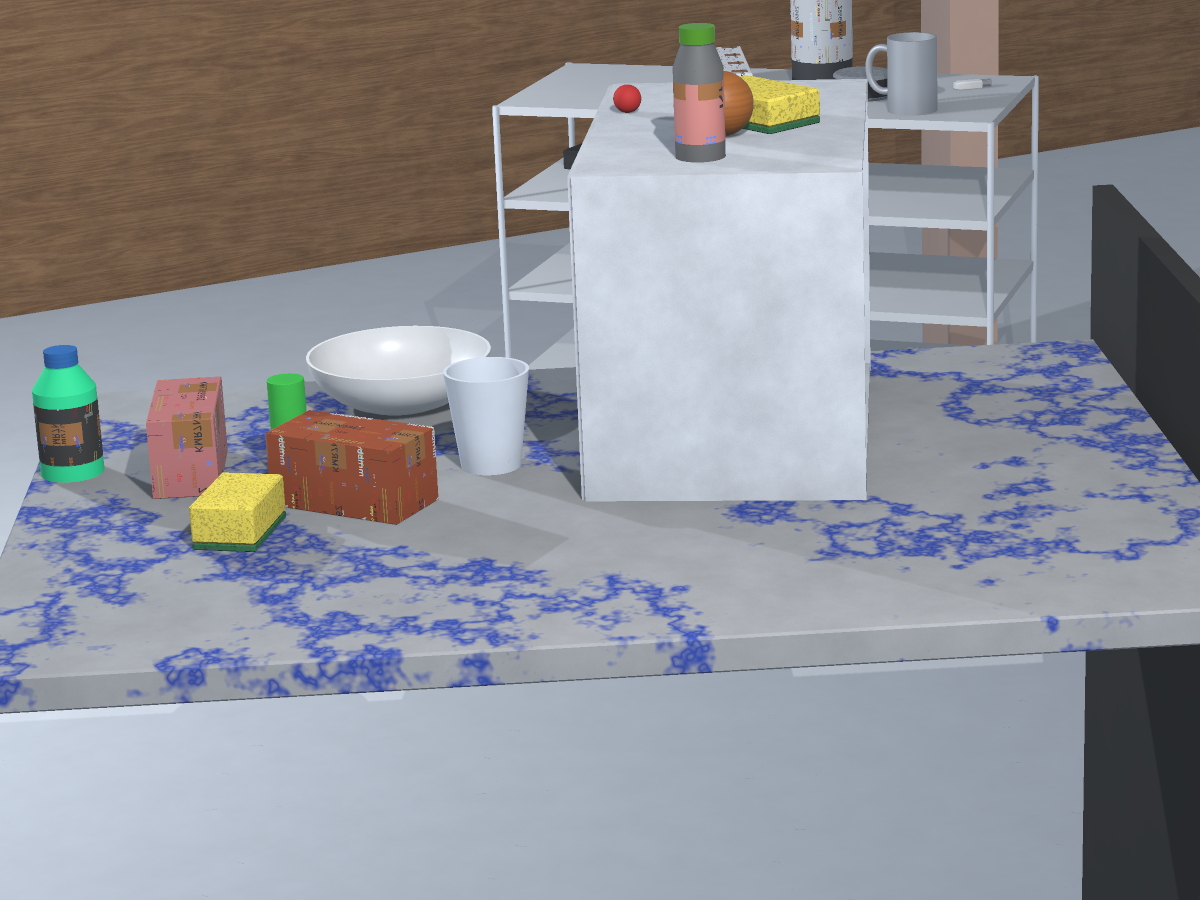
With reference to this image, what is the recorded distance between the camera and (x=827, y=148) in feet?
8.04

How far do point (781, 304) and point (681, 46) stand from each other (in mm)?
230

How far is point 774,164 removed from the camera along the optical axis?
2404mm

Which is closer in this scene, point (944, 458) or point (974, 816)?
point (944, 458)

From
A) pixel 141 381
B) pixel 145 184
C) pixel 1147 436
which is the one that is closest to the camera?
pixel 1147 436

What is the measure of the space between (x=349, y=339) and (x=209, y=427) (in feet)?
1.07

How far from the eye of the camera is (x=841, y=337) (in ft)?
7.91

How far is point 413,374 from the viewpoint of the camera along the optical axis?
2.81 m

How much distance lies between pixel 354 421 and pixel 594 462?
0.21 metres

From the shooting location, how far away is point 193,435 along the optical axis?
2.52 metres

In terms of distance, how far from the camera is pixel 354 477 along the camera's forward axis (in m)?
2.45

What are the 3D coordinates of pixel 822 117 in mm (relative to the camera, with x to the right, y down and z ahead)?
(198, -295, 2567)

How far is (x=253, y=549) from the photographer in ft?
7.86

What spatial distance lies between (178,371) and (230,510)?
3.04 m

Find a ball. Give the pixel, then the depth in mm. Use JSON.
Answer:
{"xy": [627, 98], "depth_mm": 2602}

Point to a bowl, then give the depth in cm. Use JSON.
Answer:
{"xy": [392, 360], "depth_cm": 282.4}

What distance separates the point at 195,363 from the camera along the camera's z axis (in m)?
5.42

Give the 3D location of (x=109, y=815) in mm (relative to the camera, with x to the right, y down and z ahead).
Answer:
(-611, 455, 3596)

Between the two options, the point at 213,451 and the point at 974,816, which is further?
the point at 974,816
